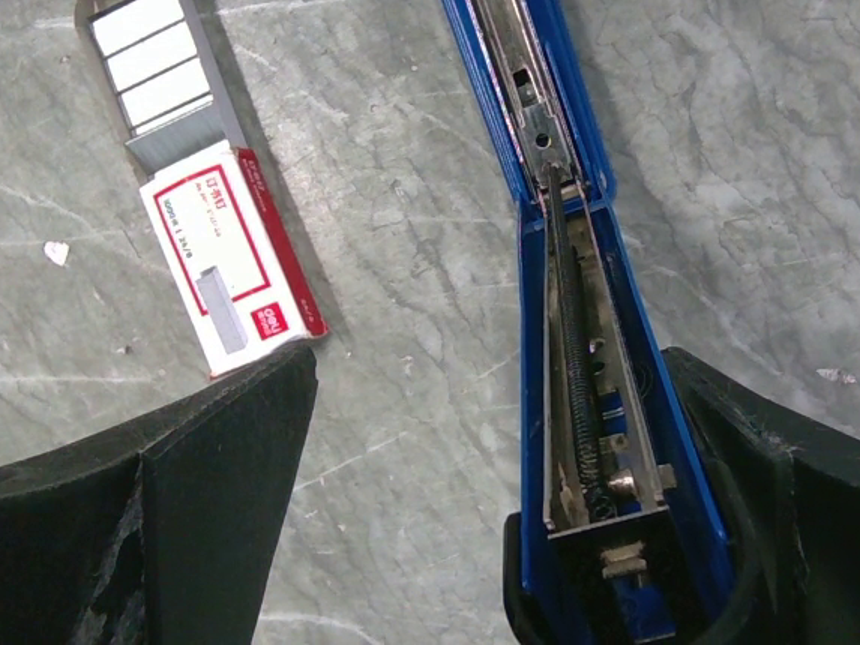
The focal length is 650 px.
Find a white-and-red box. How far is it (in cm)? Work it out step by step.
Pixel: (206, 195)
Edges: (175, 277), (286, 232)
Apparent size = sqrt((286 - 175)^2 + (277 - 232)^2) = 120 px
Physical size: about 3.8 cm
Distance = focal length * physical size / apparent size = 650 * 3.8 / 120 = 20.6 cm
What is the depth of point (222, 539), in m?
0.102
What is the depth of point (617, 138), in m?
0.207
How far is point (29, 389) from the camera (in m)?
0.244
